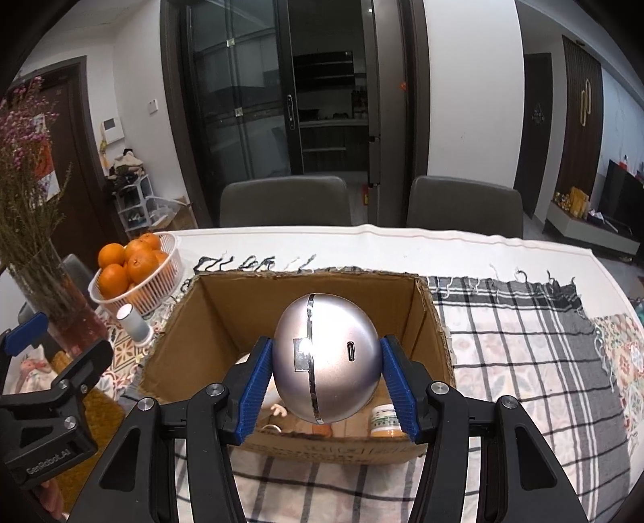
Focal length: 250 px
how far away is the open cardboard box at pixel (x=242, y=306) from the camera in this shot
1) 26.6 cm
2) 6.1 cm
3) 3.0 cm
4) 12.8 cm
1) 26.6 cm
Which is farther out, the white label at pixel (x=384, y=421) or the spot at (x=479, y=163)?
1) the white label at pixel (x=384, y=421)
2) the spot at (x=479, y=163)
2) the spot at (x=479, y=163)
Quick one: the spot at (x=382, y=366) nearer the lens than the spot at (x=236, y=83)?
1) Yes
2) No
1) Yes
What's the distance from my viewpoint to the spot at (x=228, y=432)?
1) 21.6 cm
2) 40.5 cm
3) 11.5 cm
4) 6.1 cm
4) 6.1 cm
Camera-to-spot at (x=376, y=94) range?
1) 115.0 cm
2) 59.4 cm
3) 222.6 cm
1) 115.0 cm
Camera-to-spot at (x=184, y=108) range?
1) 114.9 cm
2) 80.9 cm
1) 114.9 cm
